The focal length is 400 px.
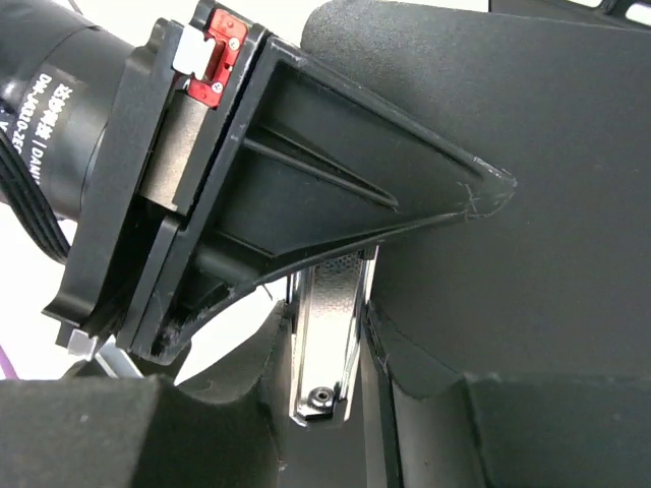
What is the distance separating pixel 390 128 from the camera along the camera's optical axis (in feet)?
0.34

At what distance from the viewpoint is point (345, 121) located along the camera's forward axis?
0.10 metres

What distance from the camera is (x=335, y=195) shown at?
0.357 feet

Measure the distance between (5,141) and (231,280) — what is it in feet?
0.21

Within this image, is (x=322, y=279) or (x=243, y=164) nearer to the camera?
(x=243, y=164)

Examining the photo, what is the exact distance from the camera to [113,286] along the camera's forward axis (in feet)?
0.35

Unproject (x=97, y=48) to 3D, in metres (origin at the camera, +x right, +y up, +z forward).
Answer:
(-0.058, 0.049, 0.098)

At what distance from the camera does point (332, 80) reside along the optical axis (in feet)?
0.31

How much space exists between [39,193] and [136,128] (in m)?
0.04

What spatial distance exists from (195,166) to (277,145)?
0.02 m

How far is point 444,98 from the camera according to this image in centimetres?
13.1

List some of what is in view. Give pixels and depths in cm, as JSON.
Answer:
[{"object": "metal clip", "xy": [326, 336], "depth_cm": 14.1}]

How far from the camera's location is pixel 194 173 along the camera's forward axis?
95 mm

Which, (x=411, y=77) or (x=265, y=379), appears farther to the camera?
(x=411, y=77)

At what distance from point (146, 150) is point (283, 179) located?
0.03 m

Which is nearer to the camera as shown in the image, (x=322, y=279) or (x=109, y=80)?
(x=109, y=80)

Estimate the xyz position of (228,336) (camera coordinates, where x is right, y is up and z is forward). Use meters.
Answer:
(-0.119, -0.104, 0.466)

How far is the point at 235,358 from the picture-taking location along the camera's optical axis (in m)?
0.09
